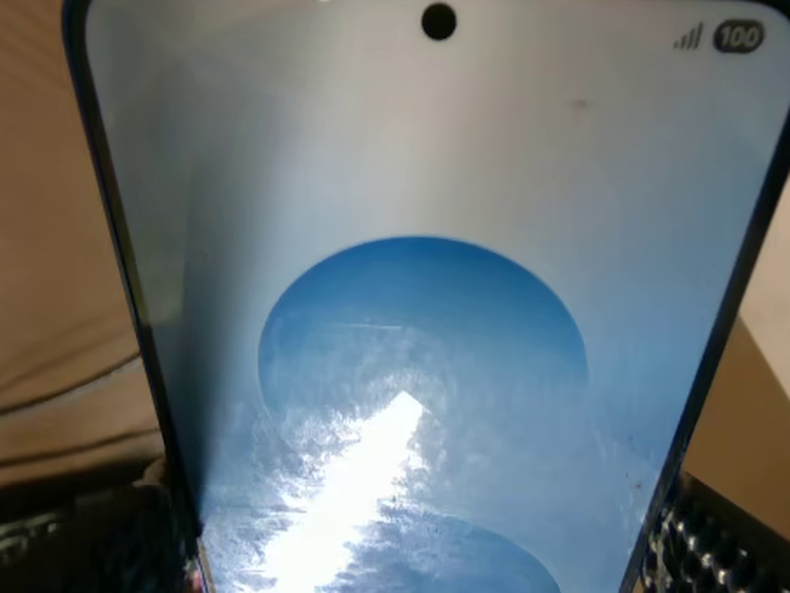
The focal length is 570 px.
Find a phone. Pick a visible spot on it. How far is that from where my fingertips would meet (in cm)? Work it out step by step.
Where the fingertips would meet: pixel (417, 497), depth ~ 9.5 cm
Phone: pixel (443, 177), depth ~ 6.2 cm
Forward = object depth - fingertip depth = 6.2 - 9.5 = -3.3 cm
Right of the fingertips ~ 0.3 cm
Down from the fingertips ~ -4.7 cm
Distance = sqrt(forward**2 + right**2 + down**2) = sqrt((-3.3)**2 + 0.3**2 + (-4.7)**2) = 5.8 cm
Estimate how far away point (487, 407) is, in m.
0.076
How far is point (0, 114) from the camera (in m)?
0.114
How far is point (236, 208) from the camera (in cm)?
6.5
